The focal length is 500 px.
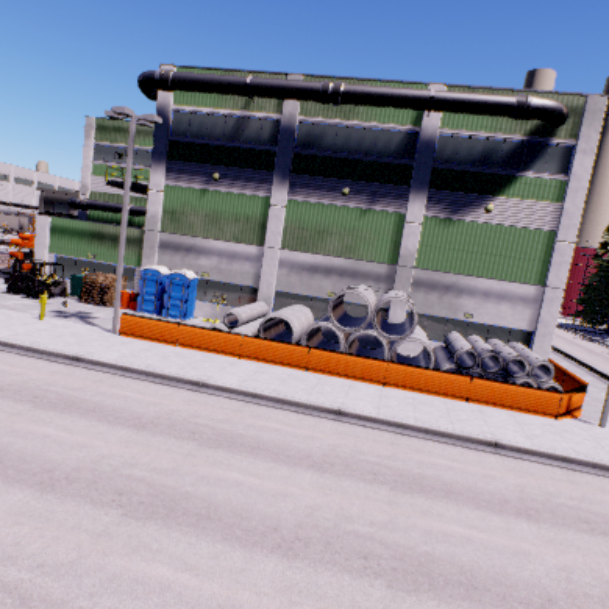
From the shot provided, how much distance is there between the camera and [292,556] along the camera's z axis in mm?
8756

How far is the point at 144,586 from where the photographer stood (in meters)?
7.40

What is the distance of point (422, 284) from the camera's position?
29286 millimetres

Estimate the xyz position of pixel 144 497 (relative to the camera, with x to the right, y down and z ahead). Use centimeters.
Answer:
(-328, 394, 991)

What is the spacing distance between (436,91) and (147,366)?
66.6ft

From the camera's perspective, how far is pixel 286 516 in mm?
10071

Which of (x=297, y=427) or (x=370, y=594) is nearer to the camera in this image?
(x=370, y=594)

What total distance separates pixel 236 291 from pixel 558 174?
19.2m

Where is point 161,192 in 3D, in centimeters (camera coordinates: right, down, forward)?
(-907, -701, 3144)

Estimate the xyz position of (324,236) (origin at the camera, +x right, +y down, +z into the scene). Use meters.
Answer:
(1.09, -4.01, 30.06)

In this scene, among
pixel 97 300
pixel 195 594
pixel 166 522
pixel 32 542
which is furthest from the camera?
pixel 97 300

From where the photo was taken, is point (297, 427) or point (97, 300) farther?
point (97, 300)

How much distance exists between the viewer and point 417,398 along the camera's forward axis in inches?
775

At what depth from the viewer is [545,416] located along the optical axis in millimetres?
19817

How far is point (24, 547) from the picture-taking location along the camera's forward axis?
782 cm

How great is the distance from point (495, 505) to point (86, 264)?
97.0 ft

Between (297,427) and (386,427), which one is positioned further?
(386,427)

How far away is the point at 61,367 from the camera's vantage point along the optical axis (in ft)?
57.7

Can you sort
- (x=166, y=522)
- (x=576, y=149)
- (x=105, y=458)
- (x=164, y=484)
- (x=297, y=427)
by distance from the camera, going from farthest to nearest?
(x=576, y=149) > (x=297, y=427) > (x=105, y=458) > (x=164, y=484) > (x=166, y=522)

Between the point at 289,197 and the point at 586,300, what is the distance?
55.3m

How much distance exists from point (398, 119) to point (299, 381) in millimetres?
17185

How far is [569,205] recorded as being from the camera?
27426 millimetres

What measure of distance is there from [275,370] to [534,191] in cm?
1773
